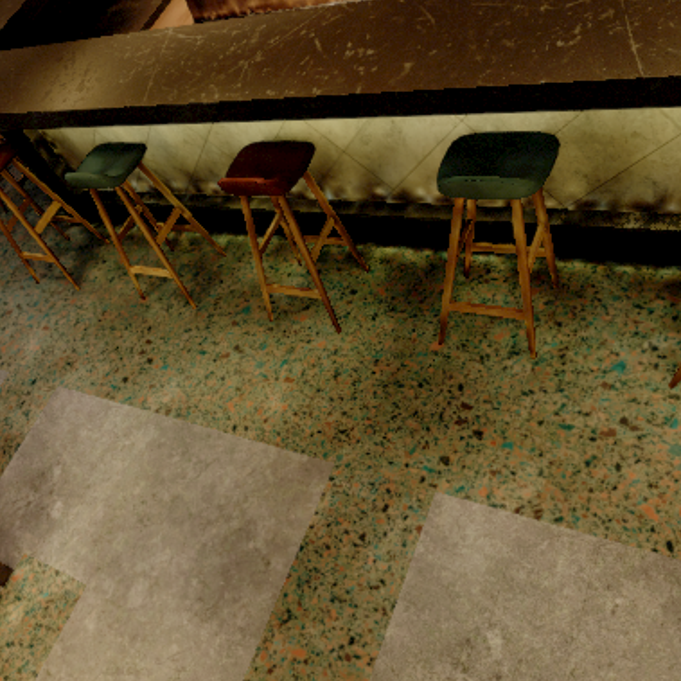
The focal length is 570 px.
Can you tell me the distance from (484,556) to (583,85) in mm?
1701

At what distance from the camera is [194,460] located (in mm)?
2958

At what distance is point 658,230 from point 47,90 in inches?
123

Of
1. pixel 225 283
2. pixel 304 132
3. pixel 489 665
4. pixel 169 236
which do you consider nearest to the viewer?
pixel 489 665

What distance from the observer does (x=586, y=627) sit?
2.11 m

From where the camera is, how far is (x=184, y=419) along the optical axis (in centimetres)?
314

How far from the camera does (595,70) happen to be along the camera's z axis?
2.04m

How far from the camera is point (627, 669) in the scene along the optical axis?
2.01 m

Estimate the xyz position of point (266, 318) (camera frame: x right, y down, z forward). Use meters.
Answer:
(-0.45, -0.11, 3.44)

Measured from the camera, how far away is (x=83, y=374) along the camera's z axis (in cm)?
356

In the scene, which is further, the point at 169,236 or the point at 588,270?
the point at 169,236

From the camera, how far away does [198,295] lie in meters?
3.71

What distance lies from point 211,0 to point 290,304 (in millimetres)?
3831

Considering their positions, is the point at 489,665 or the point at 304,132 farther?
the point at 304,132

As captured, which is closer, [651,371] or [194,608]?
[194,608]

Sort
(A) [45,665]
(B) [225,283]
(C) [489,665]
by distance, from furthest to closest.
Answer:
(B) [225,283], (A) [45,665], (C) [489,665]

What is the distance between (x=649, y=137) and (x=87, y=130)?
3183mm

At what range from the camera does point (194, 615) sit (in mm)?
2445

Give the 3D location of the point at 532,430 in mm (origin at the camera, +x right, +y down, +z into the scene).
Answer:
(838, 419, 2636)

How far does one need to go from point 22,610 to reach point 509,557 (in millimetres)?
2413

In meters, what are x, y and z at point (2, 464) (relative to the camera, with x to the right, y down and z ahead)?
(-2.10, 0.77, 3.28)

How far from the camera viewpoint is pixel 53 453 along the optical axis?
10.6 ft

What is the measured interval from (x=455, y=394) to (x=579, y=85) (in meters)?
1.33
